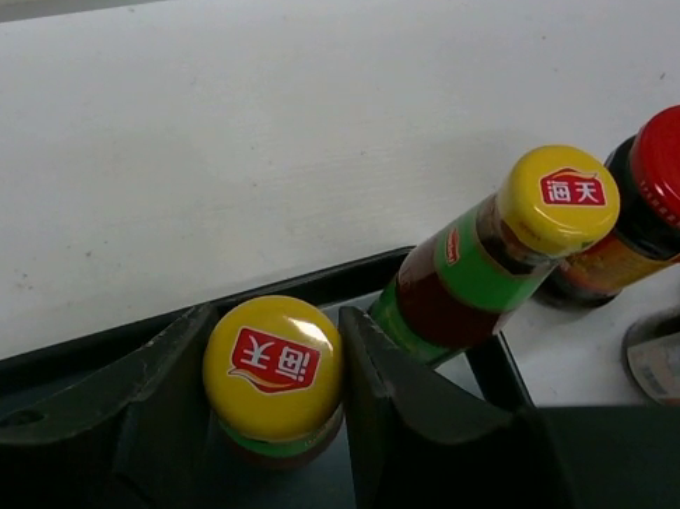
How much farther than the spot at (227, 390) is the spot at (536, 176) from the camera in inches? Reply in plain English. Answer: Close to 1.9 in.
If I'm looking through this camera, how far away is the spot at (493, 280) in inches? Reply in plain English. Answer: Roughly 7.8 in from the viewpoint.
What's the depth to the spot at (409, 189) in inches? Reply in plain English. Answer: Somewhere near 14.9 in.
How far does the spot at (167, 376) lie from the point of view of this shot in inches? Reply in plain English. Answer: That's 3.6 in.
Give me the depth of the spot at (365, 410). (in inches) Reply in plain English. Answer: It's about 3.5 in away.
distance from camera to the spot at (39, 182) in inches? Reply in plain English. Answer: Depth: 13.5 in.
